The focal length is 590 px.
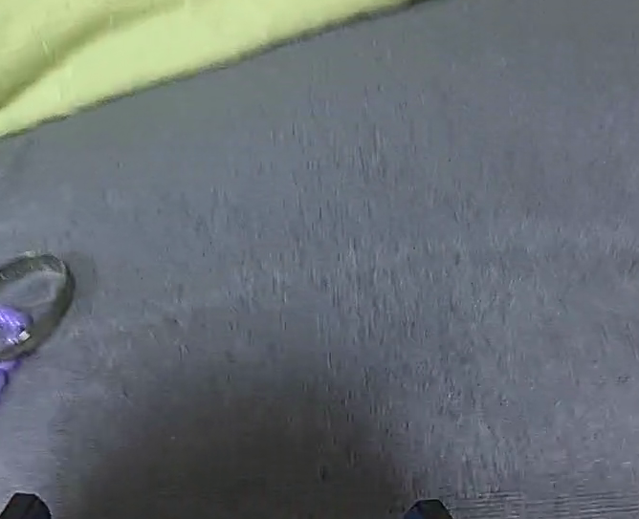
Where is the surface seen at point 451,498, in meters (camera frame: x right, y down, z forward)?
(0.034, 0.057, 0.135)

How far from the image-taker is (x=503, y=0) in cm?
30.6

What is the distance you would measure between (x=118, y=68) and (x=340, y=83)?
14.6 cm

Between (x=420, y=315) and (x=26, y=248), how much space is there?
188 millimetres

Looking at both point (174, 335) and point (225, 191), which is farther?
point (225, 191)

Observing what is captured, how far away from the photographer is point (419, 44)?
11.30 inches

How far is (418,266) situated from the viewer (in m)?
0.188

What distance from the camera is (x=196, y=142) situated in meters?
0.272

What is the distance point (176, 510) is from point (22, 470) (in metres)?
0.063

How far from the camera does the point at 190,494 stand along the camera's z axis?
0.494 ft

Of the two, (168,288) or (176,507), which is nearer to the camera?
(176,507)

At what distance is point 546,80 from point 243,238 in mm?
154

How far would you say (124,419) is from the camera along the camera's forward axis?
174mm

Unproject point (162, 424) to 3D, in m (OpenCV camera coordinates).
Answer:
(-0.047, 0.050, 0.169)

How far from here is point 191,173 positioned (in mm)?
256

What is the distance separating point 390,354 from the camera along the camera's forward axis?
0.168 m

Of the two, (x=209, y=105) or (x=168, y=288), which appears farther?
(x=209, y=105)

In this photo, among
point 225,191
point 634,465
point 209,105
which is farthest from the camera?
point 209,105

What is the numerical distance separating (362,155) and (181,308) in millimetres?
94

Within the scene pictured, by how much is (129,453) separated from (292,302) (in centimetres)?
7.0

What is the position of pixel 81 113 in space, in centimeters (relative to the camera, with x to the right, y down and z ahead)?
(-14.4, -9.6, 33.9)

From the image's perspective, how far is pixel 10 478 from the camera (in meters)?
0.167

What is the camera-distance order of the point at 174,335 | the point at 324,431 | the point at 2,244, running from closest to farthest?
the point at 324,431 → the point at 174,335 → the point at 2,244
